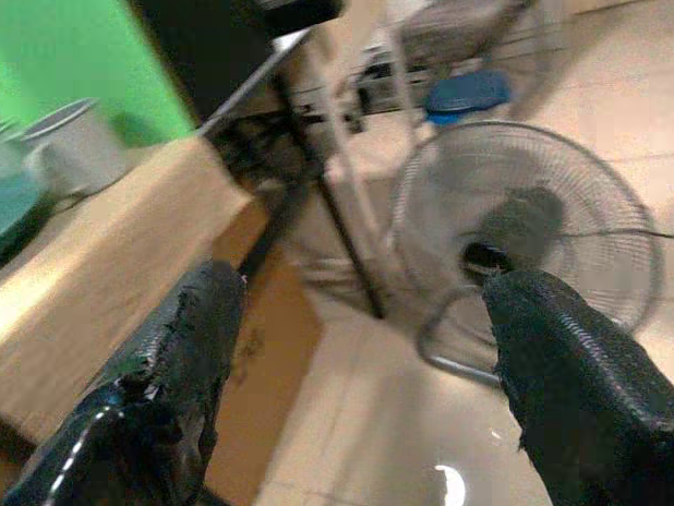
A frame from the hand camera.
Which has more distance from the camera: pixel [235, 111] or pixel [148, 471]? pixel [235, 111]
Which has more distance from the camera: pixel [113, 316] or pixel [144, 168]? pixel [144, 168]
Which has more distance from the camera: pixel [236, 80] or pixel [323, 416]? pixel [323, 416]
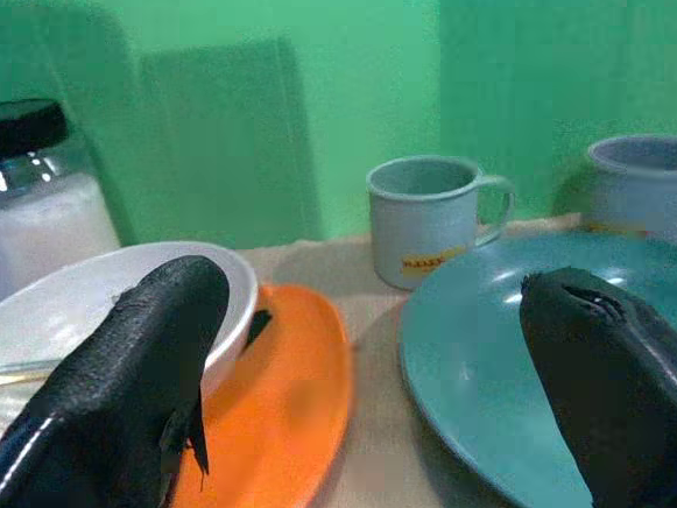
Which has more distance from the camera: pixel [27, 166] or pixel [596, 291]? pixel [27, 166]
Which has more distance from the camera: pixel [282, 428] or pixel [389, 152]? pixel [389, 152]
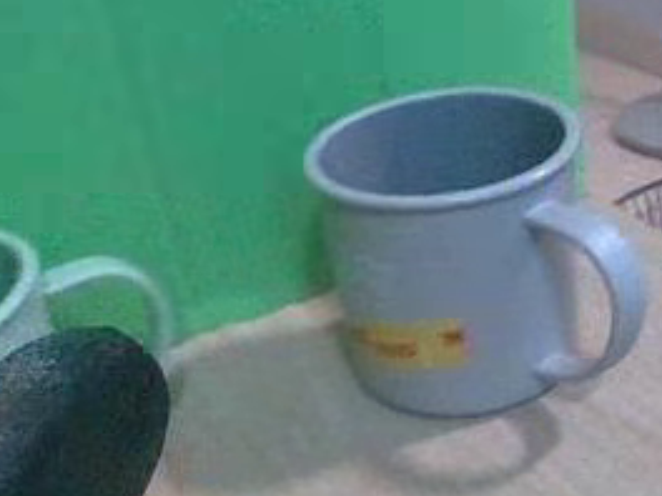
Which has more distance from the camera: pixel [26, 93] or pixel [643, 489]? pixel [26, 93]
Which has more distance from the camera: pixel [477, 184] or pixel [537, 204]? pixel [477, 184]
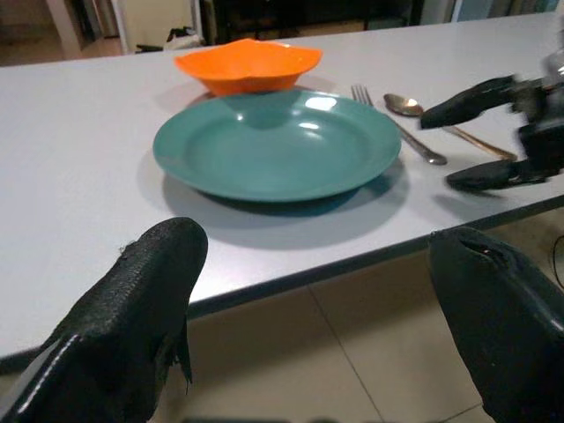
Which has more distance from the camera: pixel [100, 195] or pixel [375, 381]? pixel [375, 381]
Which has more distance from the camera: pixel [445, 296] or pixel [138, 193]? pixel [138, 193]
